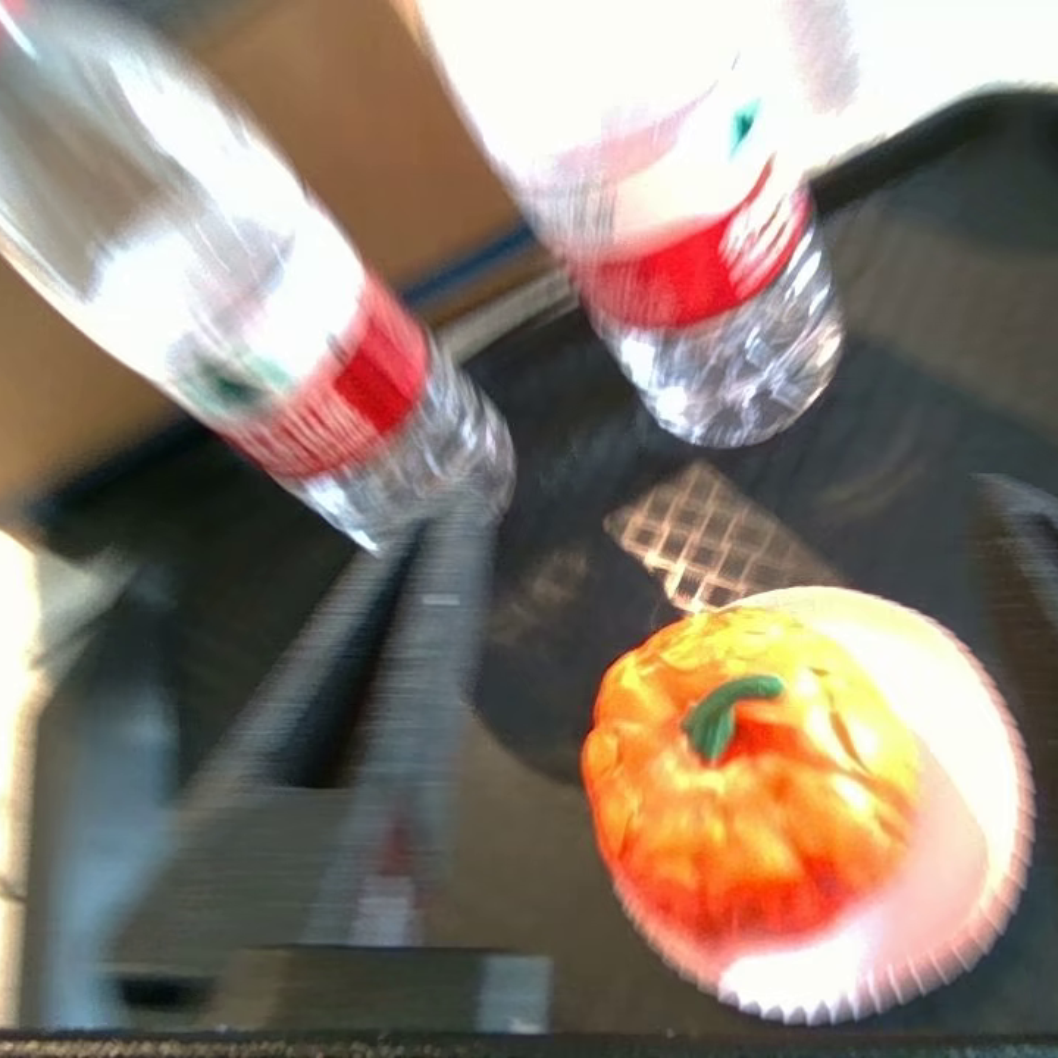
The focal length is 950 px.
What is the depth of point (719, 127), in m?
0.20
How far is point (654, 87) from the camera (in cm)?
18.7
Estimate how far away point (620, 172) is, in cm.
20.0
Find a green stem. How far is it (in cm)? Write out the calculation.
Position in the image: (710, 717)
Endpoints: (691, 747), (762, 675)
Apparent size = √((762 - 691)² + (747 - 675)²) = 101 px
Real size ≈ 2.2 cm
Distance from the camera = focal length · real size / apparent size = 950 · 2.2 / 101 = 20.7 cm
